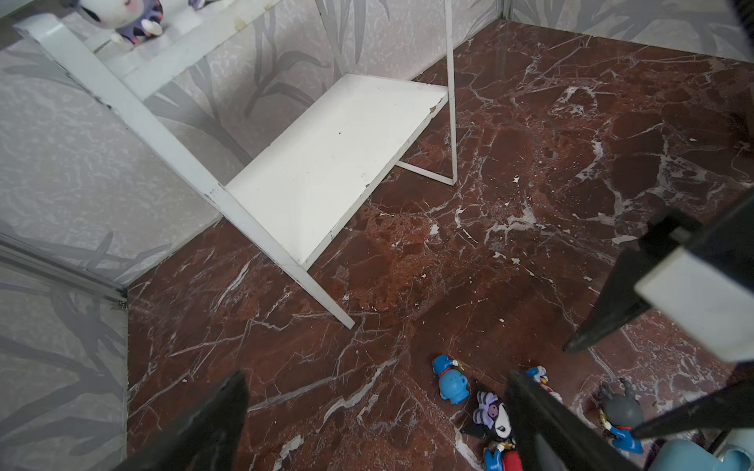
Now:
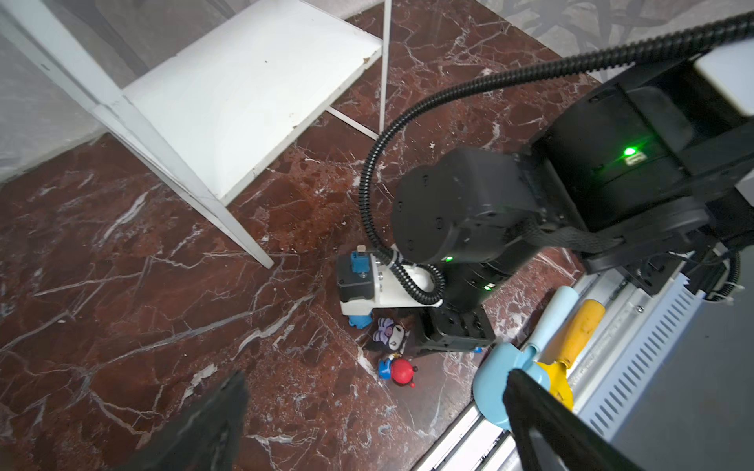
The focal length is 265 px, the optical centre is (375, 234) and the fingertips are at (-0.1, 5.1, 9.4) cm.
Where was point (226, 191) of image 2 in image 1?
[307, 255]
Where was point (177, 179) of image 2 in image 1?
[265, 250]
